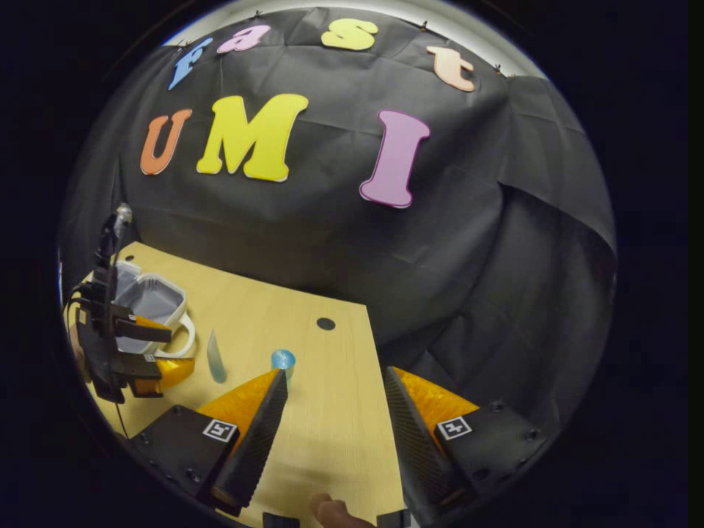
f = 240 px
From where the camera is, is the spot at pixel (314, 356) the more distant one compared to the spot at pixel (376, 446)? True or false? true
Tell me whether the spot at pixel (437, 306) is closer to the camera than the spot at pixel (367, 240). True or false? false
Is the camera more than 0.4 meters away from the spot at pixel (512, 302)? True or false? true
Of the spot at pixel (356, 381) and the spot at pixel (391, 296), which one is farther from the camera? the spot at pixel (391, 296)
